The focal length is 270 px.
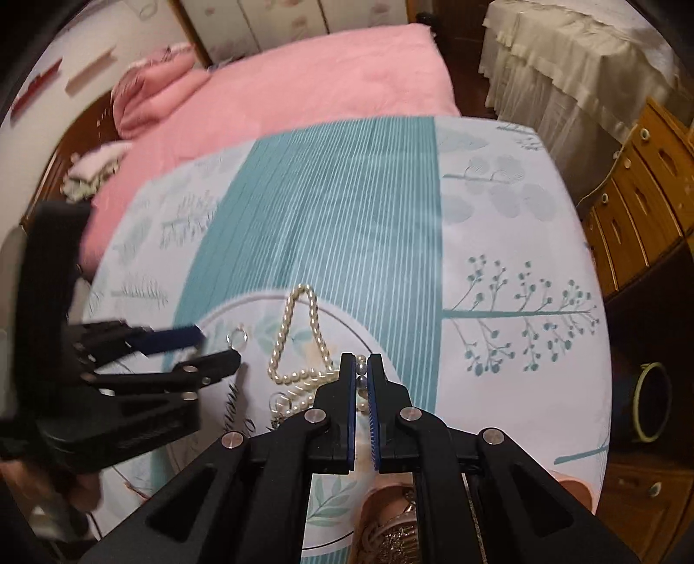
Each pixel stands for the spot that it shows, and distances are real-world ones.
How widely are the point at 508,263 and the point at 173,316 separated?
29.1 cm

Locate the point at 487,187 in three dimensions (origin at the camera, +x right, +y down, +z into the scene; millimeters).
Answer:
(113, -97, 200)

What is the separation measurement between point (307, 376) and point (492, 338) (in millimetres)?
122

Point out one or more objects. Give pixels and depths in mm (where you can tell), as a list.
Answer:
- ring [237, 337]
- pink bed [282, 87]: 671 mm
- green-rimmed bin [651, 404]
- pearl necklace [299, 330]

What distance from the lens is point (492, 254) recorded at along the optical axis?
0.578ft

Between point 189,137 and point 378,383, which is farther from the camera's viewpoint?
point 189,137

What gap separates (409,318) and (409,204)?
0.097 meters

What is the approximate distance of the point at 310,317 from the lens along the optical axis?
18.3 centimetres

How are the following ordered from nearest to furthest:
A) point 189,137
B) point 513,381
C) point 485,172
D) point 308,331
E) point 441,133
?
point 513,381, point 308,331, point 485,172, point 441,133, point 189,137

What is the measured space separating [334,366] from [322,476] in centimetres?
7.4

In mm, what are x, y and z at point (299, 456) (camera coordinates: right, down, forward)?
(-16, 43, 62)

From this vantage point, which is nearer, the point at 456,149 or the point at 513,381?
the point at 513,381

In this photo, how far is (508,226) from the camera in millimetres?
182

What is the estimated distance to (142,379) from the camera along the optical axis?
9.3 cm

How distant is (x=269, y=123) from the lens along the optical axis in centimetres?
55.4

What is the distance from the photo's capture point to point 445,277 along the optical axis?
176mm

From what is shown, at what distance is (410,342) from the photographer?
164mm

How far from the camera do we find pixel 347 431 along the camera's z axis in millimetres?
76
